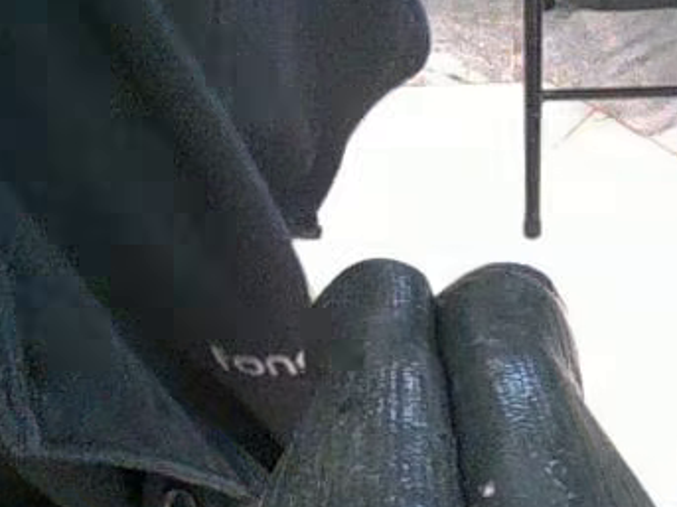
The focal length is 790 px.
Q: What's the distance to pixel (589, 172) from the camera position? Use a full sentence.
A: The camera is separated from pixel (589, 172) by 100.4 cm.
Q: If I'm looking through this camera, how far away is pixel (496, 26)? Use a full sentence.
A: In this image, the depth of pixel (496, 26) is roughly 116.9 cm.
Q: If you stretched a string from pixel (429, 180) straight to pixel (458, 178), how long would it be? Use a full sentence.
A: The 3D distance between pixel (429, 180) and pixel (458, 178) comes to 3.9 cm.
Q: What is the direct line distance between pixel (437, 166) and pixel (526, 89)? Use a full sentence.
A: The straight-line distance between pixel (437, 166) and pixel (526, 89) is 18.3 cm.
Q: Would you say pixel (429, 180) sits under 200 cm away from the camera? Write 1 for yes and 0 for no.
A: 1
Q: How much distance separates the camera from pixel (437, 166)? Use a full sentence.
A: The range from the camera to pixel (437, 166) is 105.8 cm.
